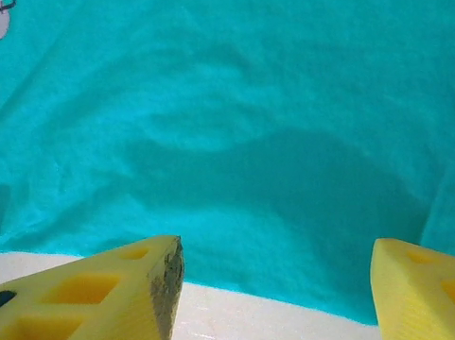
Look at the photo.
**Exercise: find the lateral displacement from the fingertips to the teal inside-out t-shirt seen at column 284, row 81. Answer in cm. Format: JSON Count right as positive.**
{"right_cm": 0.3}

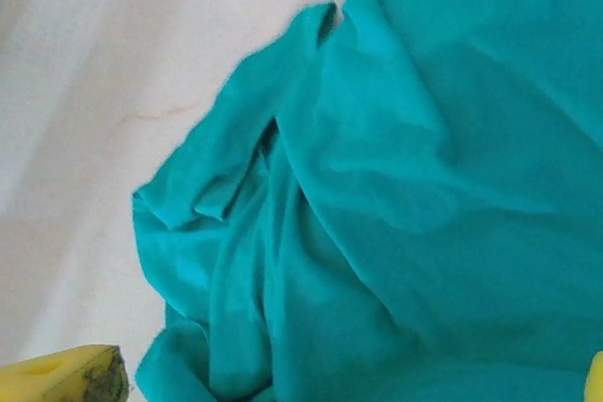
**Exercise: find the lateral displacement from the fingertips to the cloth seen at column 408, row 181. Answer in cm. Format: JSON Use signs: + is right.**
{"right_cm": 2.2}

